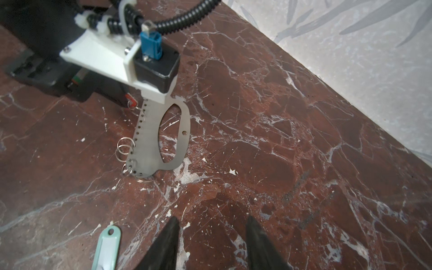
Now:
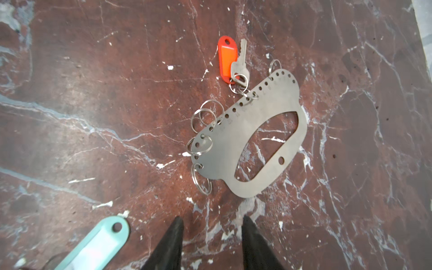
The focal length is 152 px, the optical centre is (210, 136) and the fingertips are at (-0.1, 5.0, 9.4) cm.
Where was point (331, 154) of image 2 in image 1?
[210, 105]
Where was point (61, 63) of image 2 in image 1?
[18, 187]
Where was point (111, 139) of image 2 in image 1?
[76, 198]
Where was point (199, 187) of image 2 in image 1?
[144, 181]
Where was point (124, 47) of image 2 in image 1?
[48, 151]
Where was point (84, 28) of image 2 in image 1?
[17, 161]
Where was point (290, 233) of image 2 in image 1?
[212, 159]
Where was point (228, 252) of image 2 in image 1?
[183, 194]
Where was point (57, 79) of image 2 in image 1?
[22, 196]
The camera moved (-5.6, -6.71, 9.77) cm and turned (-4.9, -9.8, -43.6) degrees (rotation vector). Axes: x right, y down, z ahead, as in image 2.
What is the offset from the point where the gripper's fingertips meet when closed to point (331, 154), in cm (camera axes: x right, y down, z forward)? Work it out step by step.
In image 1: (210, 105)
Lens distortion: small
Without the rotation = (210, 105) rotated by (4.9, 9.8, 43.6) degrees = (261, 110)
Disparity in x = 261 − 331 = -70 px
Pixels from centre = 261 − 210 = 51 px
Depth = (focal length × move right − pixels from centre × move ahead) / disparity = (152 × (-5.6) − 51 × 9.77) / (-70) = (-851.2 − 498.27) / (-70) = -1349.47 / (-70) = 19.3 cm
Right of the camera = (x − centre x) × depth / focal length = (331 − 210) × 19.3 / 152 = 15.4 cm
Down from the camera = (y − centre y) × depth / focal length = (154 − 136) × 19.3 / 152 = 2.3 cm
Offset = (right, down, depth) − fingertips = (15.4, 2.3, 19.3) − (-0.1, 5.0, 9.4) = (15.5, -2.7, 9.9) cm
If I closed now, would that point be between the fingertips? no
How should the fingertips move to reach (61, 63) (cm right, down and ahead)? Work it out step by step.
In image 1: (18, 187)
Lens distortion: small
Without the rotation = (18, 187) rotated by (4.9, 9.8, 43.6) degrees = (89, 53)
Disparity in x = 89 − 61 = 28 px
Pixels from centre = 89 − 210 = -121 px
Depth = (focal length × move right − pixels from centre × move ahead) / disparity = (152 × (-5.6) − (-121) × 9.77) / 28 = (-851.2 − (-1182.17)) / 28 = 330.97 / 28 = 11.8 cm
Right of the camera ≈ -11.5 cm
Down from the camera ≈ -5.3 cm
Offset = (right, down, depth) − fingertips = (-11.5, -5.3, 11.8) − (-0.1, 5.0, 9.4) = (-11.4, -10.3, 2.4) cm
If I closed now, would that point be between the fingertips? no
